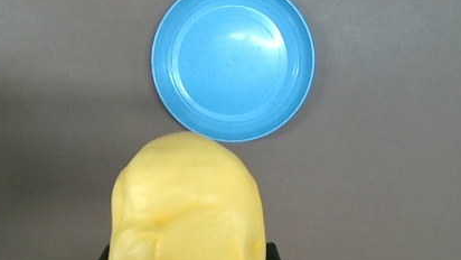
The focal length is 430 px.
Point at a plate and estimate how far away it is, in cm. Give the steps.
Position in the image: (234, 59)
Endpoints: (151, 60), (314, 60)
Span in pixels = 314 − 151 = 163 px
Real span ≈ 20.1 cm
Distance from the camera = focal length × real span ÷ span in pixels = 430 × 20.1 ÷ 163 = 53.0 cm
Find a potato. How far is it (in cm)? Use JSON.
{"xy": [185, 251], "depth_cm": 12.1}
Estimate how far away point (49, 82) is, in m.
0.567
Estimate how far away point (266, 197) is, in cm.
57.0
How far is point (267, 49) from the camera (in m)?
0.540
